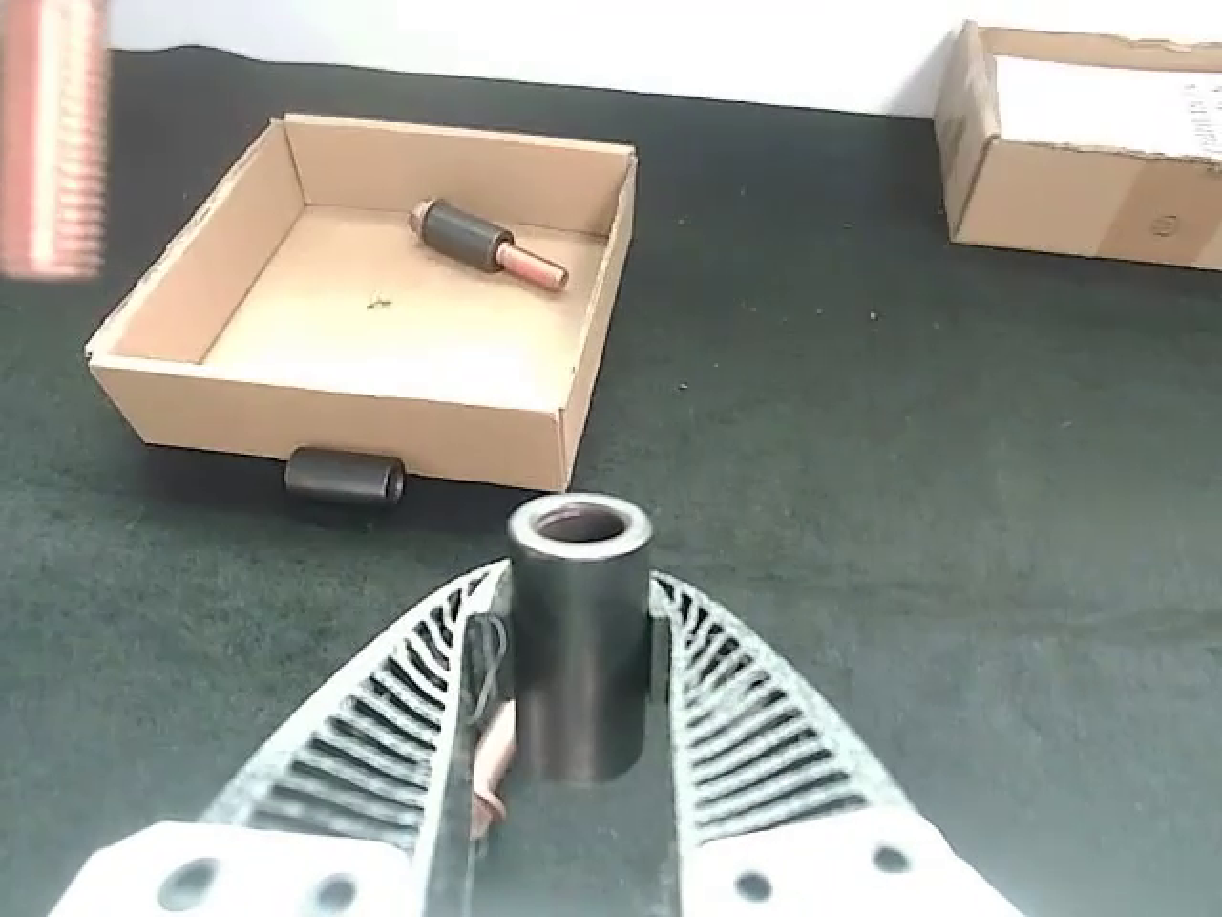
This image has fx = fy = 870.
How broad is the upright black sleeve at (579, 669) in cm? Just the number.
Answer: 1.9
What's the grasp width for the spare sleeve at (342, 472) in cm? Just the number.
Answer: 1.7
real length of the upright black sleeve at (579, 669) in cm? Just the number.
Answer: 4.1
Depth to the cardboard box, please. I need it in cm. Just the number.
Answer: 28.4
